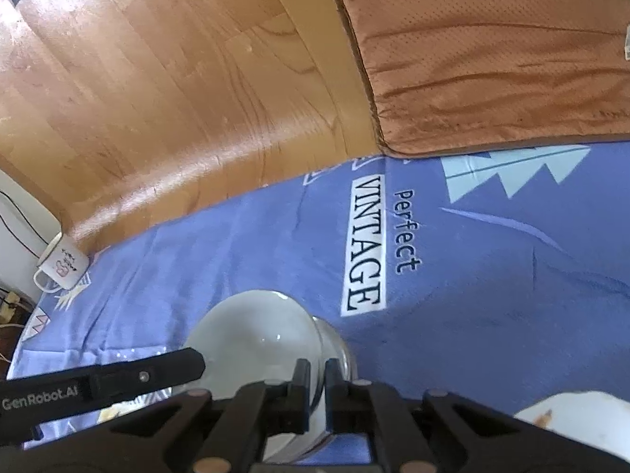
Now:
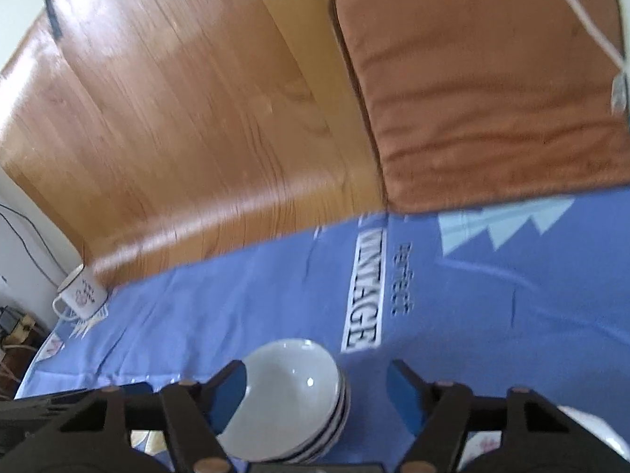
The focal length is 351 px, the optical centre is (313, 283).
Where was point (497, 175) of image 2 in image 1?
[505, 117]
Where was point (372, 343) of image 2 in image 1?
[376, 306]
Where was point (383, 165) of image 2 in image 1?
[378, 103]
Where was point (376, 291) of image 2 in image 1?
[377, 245]
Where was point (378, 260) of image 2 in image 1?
[378, 209]
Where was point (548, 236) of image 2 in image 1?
[565, 187]
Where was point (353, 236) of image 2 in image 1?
[347, 182]
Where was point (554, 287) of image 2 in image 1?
[577, 245]
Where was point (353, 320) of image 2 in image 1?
[353, 278]
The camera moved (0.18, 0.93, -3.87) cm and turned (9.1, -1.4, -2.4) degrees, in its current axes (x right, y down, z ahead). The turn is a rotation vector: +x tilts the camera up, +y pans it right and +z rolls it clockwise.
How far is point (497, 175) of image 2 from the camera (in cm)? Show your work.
Match in image 1: (505, 117)
Lens distortion: too large to triangulate
Depth ≈ 37.3 cm
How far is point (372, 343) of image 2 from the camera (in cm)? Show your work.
Match in image 1: (376, 306)
Lens distortion: small
Corrected for the turn = (376, 306) rotated by (-9.1, 1.4, 2.4) degrees = (384, 366)
Parallax in y = 366 − 343 = 23 px
Pixels from centre = 366 − 283 = 83 px
Depth = (focal length × move down − pixels from centre × move ahead) ÷ parallax = (351 × 0.93 − 83 × (-3.87)) ÷ 23 = (326.43 − (-321.21)) ÷ 23 = 647.64 ÷ 23 = 28.2 cm
